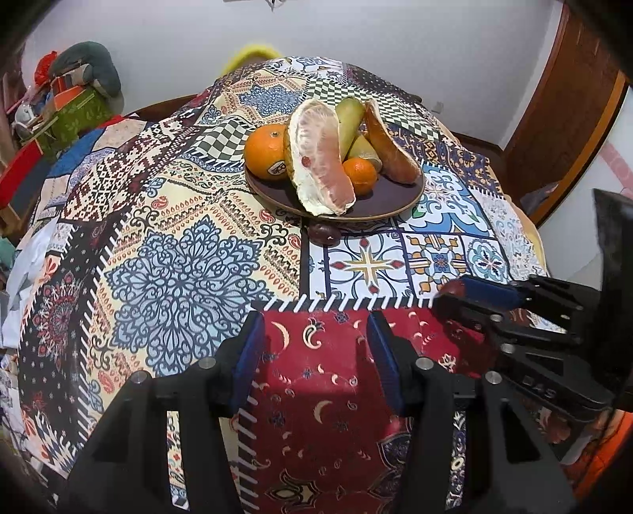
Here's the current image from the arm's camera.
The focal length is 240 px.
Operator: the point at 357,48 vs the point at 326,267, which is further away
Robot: The point at 357,48
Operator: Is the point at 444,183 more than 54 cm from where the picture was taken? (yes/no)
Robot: No
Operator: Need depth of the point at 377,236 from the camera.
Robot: 20.8 cm
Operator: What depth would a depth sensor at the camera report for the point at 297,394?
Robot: 12.3 cm
